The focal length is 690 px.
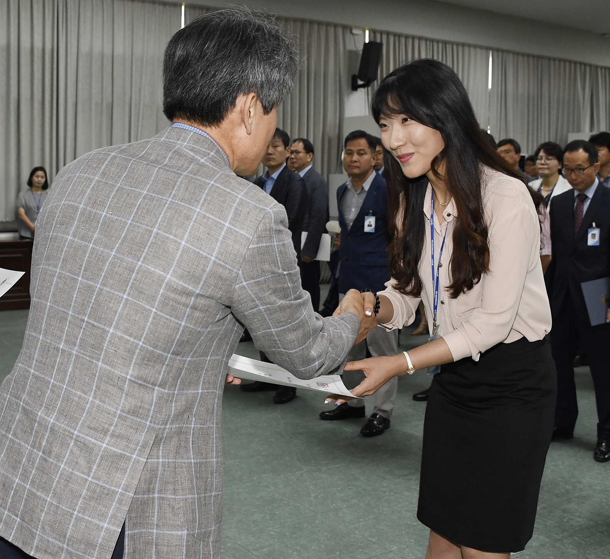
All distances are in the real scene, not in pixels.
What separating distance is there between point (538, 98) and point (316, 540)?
38.1 ft

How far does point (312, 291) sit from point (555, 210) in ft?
6.76

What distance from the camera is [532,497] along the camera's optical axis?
1635 mm

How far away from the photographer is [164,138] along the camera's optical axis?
1.11 m

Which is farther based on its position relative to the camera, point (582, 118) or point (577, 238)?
point (582, 118)

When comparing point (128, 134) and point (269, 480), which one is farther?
point (128, 134)

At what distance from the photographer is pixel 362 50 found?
10.4m

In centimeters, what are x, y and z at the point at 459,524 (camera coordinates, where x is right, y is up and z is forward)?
(38, -60, 166)

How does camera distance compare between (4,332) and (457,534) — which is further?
(4,332)

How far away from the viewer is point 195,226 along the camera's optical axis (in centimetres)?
100

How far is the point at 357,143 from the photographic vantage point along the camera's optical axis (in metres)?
4.14

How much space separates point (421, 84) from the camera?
153cm

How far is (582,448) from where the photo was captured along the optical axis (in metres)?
3.62

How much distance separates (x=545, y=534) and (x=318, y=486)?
98 centimetres

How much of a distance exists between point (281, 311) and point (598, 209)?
2.94 m

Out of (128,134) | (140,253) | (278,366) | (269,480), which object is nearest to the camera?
(140,253)

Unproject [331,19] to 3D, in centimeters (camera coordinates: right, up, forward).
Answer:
(39, 383, 1014)

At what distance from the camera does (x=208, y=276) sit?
1.00 metres

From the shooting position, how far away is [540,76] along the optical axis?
12458 millimetres

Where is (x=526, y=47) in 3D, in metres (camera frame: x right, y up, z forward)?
(3.93, 4.11, 12.15)

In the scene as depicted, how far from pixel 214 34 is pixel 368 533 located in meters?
2.09

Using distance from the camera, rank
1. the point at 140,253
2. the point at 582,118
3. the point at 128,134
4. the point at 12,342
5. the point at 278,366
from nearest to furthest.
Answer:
the point at 140,253 < the point at 278,366 < the point at 12,342 < the point at 128,134 < the point at 582,118

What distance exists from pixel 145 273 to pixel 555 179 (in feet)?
17.5
